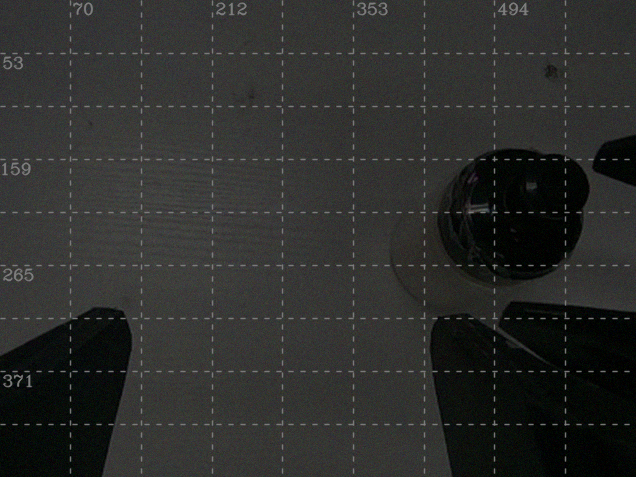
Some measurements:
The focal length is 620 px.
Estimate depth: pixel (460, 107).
~15.3 in.

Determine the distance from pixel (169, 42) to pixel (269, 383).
~8.3 in.

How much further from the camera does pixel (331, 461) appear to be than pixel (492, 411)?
~8.9 in.

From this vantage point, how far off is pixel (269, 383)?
~13.4 in.

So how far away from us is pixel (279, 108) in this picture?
~14.7 in.

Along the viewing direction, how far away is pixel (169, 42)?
~14.8 in.

